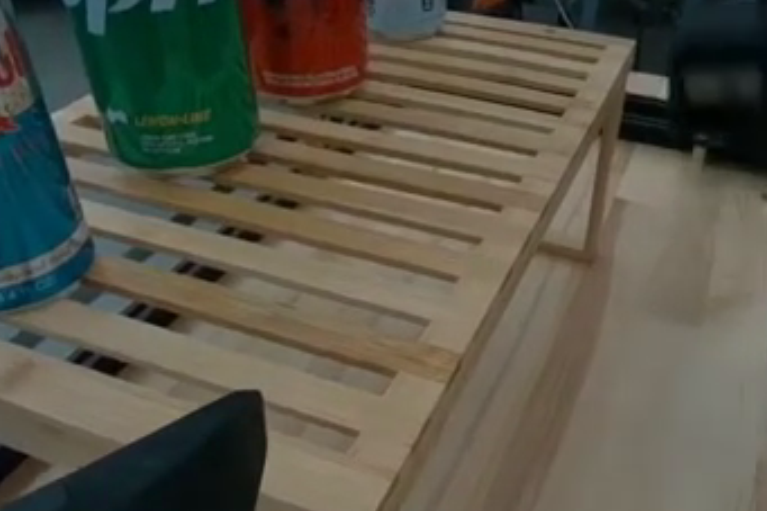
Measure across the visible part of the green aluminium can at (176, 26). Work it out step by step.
Real size ≈ 5.9 cm
Edges: (78, 41), (239, 18)
Size in pixels = sqrt((239 - 78)^2 + (41 - 18)^2) = 163 px
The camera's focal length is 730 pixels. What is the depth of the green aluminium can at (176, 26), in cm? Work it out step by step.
Distance = focal length * real size / size in pixels = 730 * 5.9 / 163 = 26.4 cm
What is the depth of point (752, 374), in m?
0.48
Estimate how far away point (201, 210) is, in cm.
29.4
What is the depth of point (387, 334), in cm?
24.1
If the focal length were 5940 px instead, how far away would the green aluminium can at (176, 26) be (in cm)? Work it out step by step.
Distance = focal length * real size / size in pixels = 5940 * 5.9 / 163 = 215.0 cm
